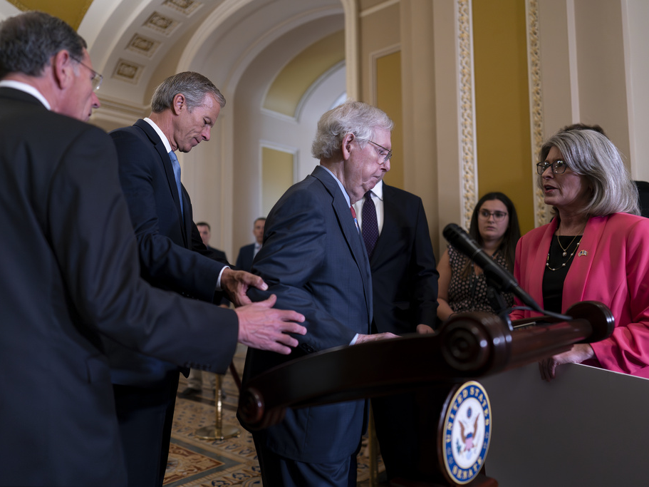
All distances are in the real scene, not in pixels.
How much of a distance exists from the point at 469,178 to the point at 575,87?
88 centimetres

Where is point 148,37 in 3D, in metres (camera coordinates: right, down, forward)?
(-2.56, -3.00, 7.87)

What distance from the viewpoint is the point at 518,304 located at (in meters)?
2.54

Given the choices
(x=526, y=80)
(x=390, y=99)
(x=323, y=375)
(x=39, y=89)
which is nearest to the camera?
(x=323, y=375)

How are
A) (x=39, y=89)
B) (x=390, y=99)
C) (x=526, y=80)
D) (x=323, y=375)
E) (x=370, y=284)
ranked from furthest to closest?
(x=390, y=99) > (x=526, y=80) > (x=370, y=284) > (x=39, y=89) > (x=323, y=375)

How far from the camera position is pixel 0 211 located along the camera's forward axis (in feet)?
3.47

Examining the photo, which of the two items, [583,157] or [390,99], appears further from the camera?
[390,99]

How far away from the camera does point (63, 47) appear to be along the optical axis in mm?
1177

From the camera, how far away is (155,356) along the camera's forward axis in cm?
112

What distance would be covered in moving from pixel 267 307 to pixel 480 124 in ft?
9.71

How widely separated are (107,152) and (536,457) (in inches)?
51.1

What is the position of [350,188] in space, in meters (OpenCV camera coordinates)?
(0.09, -0.19, 1.89)

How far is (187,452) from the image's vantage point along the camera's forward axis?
3804 millimetres

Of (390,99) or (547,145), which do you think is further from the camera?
(390,99)

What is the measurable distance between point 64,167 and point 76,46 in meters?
0.33

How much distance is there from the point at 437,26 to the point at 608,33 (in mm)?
1197

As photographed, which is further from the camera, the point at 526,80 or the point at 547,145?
the point at 526,80

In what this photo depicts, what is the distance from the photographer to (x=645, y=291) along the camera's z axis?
5.48 feet

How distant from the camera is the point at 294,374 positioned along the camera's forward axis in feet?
3.43

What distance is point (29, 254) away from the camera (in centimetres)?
107

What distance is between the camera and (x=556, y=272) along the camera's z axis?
190 centimetres

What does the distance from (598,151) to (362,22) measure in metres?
3.72

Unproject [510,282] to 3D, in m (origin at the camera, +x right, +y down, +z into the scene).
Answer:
(0.37, 0.08, 1.05)
